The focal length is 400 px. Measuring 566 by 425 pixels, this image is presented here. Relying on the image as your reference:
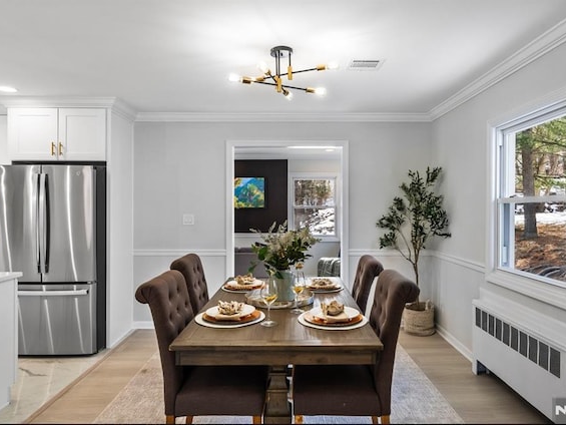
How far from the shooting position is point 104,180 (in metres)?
3.79

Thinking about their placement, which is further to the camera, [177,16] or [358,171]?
[358,171]

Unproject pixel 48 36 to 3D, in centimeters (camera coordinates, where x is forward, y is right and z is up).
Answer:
(247, -143, 108)

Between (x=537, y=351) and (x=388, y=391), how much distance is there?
3.48 ft

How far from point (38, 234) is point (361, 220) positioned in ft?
10.4

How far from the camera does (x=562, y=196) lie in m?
2.32

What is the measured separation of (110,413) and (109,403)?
0.15 metres

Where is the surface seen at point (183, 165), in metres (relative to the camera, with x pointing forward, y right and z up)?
(4.44, -1.10, 0.52)

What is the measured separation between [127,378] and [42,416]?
641 mm

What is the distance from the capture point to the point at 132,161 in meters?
4.43

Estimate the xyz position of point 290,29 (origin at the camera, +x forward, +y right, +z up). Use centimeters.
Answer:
(232, 4, 107)

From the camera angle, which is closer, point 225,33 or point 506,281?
point 225,33

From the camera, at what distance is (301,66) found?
2927 mm

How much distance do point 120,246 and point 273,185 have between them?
4.00m

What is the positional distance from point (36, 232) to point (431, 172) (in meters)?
3.93

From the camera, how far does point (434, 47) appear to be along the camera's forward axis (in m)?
2.55

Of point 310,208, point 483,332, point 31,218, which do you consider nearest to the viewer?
point 483,332

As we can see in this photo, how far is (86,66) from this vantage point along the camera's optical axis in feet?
9.79

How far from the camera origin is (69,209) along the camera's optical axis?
3.62 m

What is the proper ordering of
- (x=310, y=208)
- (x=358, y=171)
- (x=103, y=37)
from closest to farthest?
1. (x=103, y=37)
2. (x=358, y=171)
3. (x=310, y=208)

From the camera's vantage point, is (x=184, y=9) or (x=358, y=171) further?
(x=358, y=171)

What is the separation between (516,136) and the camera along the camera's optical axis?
2910 millimetres

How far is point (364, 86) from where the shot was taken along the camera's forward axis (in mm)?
3378
